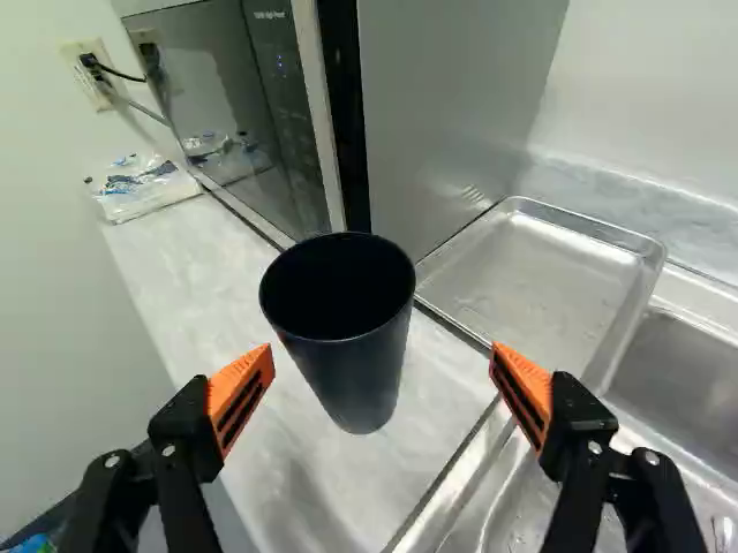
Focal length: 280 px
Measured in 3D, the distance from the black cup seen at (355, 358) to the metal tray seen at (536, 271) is 35.1 centimeters.
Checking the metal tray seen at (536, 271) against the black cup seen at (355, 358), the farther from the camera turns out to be the metal tray.
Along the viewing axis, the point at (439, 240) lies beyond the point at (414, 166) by 12.3 centimeters.
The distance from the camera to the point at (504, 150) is 39.1 centimeters.
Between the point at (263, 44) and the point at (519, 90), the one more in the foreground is the point at (263, 44).
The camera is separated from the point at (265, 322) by 35.2 centimeters.
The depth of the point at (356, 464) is 24.0 centimeters.
